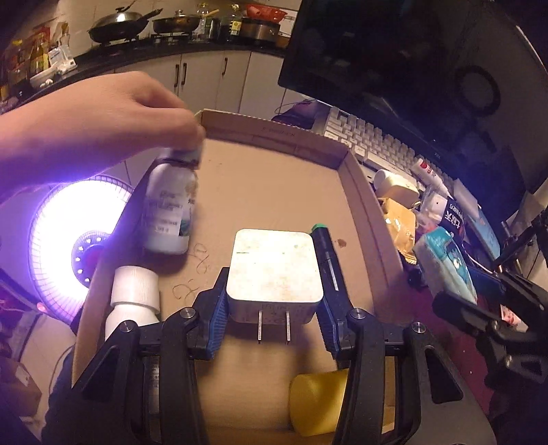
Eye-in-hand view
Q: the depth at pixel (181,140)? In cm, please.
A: 9.6 cm
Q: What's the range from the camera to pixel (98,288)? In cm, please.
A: 8.1 cm
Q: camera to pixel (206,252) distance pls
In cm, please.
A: 14.9 cm
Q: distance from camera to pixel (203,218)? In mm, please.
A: 168 mm
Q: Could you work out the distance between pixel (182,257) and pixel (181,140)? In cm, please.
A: 8.3 cm
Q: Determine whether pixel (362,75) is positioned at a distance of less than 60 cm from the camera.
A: Yes
